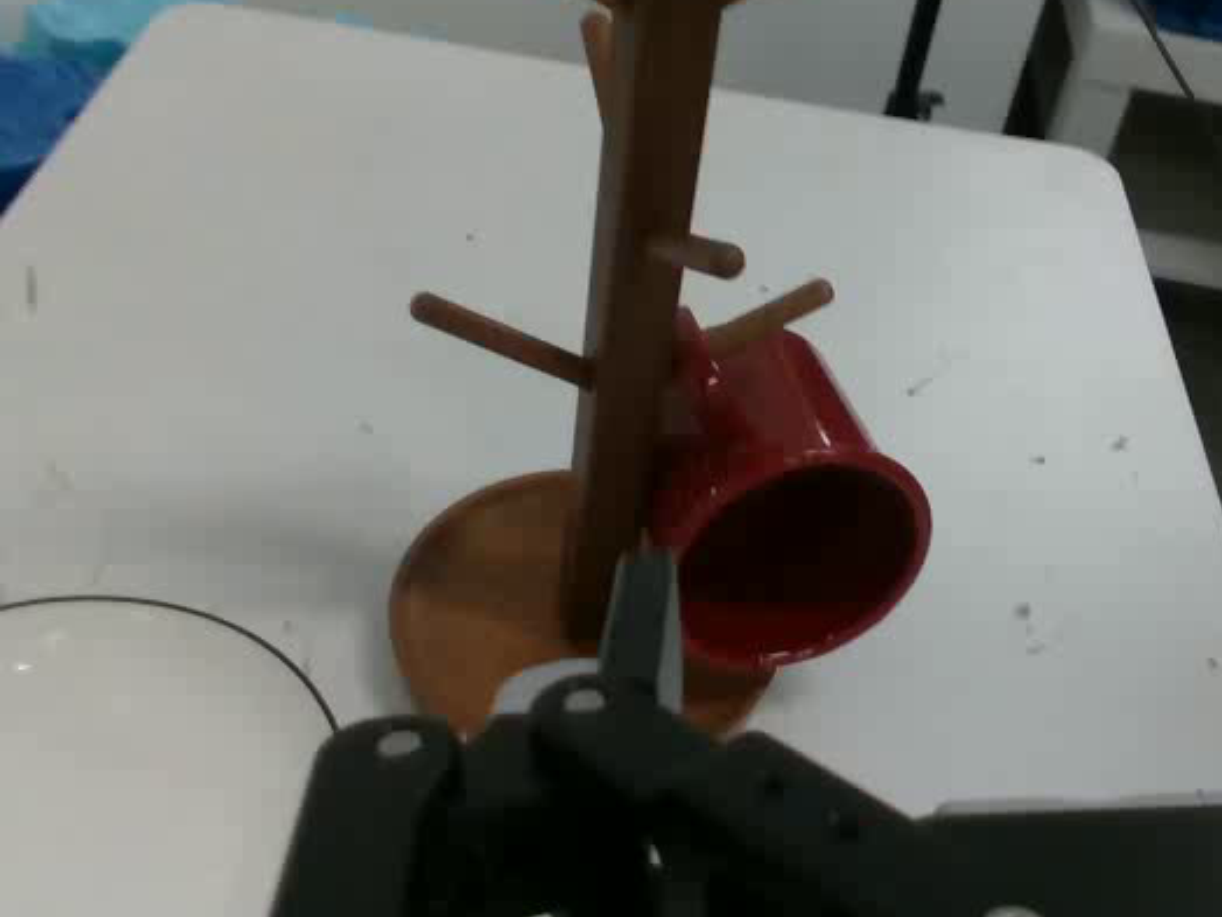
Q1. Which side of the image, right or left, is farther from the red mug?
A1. left

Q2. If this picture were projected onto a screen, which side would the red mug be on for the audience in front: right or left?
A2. right

